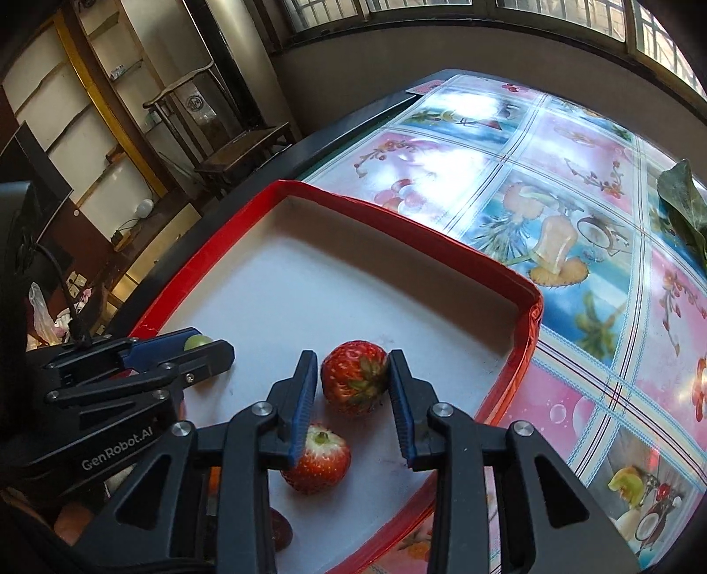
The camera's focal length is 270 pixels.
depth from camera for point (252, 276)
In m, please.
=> about 0.184 m
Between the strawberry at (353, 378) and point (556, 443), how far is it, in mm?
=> about 103 mm
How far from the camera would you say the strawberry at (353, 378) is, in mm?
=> about 100 mm
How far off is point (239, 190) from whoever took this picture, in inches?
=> about 10.4 in
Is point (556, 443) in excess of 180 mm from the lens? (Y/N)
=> N
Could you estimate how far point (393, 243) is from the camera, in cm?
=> about 15.4 cm
